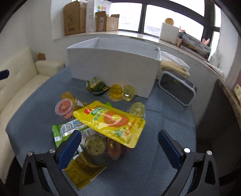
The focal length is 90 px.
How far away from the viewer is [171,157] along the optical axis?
0.066m

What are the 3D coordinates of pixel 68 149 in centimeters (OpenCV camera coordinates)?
(-4.8, 4.3, 7.1)

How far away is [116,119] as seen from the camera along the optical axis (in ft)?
0.515

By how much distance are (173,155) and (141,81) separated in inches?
7.63

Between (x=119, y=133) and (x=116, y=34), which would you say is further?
(x=116, y=34)

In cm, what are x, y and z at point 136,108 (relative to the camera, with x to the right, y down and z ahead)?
(3.9, 0.9, 20.2)

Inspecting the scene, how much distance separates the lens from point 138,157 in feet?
0.494

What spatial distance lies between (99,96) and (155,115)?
156 millimetres

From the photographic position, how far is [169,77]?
0.256 meters

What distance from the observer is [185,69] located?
26.0 cm

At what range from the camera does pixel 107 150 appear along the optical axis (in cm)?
15.1

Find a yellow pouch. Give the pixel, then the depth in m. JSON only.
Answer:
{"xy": [111, 120], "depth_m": 0.154}

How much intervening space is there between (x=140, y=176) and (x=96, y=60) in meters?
0.285

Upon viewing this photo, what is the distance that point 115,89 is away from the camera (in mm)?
241

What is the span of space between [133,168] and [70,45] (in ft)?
2.748

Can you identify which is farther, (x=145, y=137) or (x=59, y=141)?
(x=145, y=137)

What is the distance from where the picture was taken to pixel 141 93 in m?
0.254
